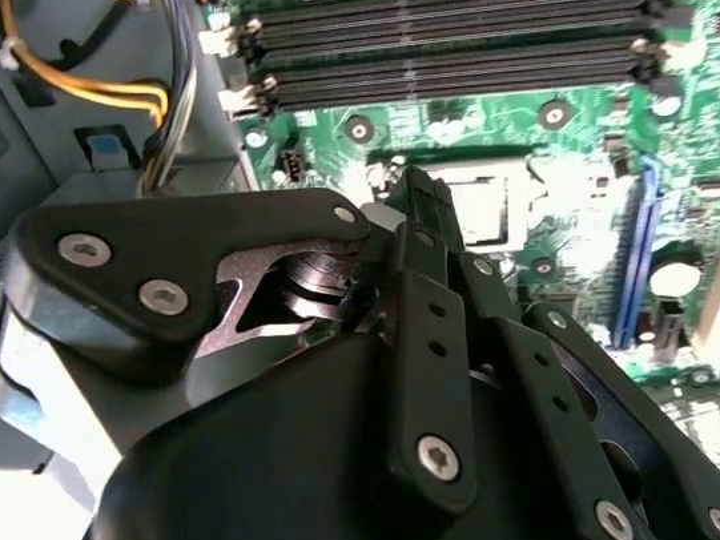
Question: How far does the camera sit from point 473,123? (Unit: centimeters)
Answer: 20.1 cm.

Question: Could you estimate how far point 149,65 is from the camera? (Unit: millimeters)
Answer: 217 mm.

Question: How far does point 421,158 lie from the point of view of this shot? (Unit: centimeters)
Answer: 21.4 cm.

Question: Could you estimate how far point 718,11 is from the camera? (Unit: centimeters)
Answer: 16.5 cm.

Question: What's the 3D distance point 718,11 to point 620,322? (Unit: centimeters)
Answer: 13.4 cm.

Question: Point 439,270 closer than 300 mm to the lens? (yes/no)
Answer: Yes.

